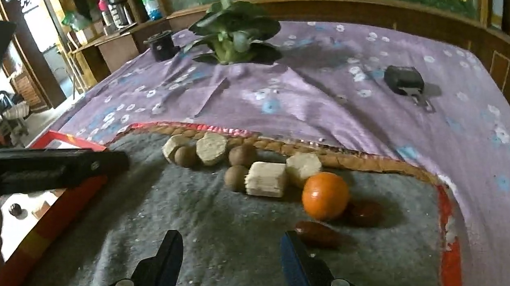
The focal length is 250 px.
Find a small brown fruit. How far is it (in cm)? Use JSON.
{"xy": [235, 175], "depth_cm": 20.2}
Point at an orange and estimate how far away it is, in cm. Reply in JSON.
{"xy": [326, 196], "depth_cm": 15.8}
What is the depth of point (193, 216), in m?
0.208
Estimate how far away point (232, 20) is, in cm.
34.9
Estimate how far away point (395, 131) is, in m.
0.224
